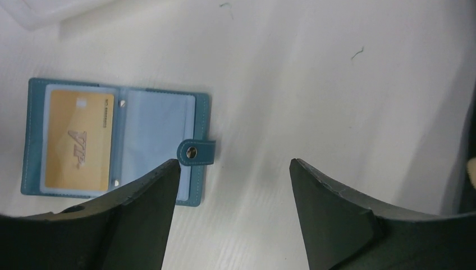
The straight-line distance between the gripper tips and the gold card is 14.9 centimeters.
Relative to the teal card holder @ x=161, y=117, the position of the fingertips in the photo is lower.
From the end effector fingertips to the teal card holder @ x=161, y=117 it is 9.9 centimeters.
